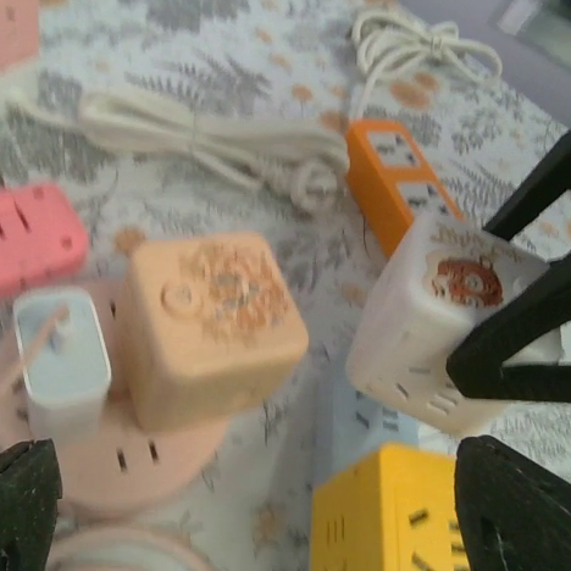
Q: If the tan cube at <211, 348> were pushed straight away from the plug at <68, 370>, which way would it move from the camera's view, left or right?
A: right
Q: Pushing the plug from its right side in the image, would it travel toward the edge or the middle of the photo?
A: the edge
